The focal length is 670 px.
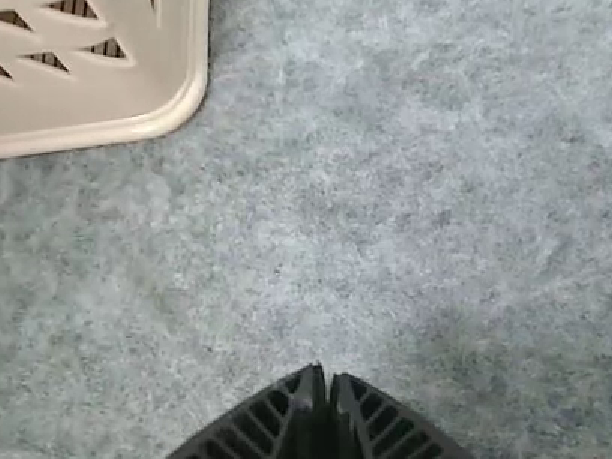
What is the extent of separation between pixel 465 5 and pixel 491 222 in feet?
0.238

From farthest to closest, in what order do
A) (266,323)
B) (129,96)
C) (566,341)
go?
(129,96)
(266,323)
(566,341)

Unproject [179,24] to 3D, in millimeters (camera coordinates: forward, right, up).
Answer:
(206, -36, 59)

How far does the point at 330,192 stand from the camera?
0.628 feet

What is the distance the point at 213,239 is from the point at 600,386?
0.109m

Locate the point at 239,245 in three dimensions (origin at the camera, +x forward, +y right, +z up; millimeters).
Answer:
(191, -18, -4)

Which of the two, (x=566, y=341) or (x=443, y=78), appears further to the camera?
(x=443, y=78)

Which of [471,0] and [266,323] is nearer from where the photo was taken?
[266,323]

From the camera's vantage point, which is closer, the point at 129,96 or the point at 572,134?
the point at 572,134

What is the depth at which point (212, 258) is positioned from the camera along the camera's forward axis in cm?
19.1

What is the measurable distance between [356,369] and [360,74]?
0.089 m

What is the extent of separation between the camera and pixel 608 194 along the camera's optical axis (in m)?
0.171

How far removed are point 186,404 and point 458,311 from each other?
0.074m

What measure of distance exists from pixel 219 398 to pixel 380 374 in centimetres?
4.2

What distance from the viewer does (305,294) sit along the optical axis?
18.0 centimetres

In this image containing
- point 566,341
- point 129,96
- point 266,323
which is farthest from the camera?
point 129,96

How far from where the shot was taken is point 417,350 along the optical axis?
0.546ft

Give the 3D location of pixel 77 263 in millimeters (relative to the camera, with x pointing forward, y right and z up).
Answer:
(200, -65, -10)

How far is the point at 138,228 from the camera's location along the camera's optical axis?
0.657 feet

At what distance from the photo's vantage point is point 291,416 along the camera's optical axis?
0.376 feet

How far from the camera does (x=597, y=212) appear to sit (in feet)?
0.556

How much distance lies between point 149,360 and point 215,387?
20 mm

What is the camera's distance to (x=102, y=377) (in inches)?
7.23
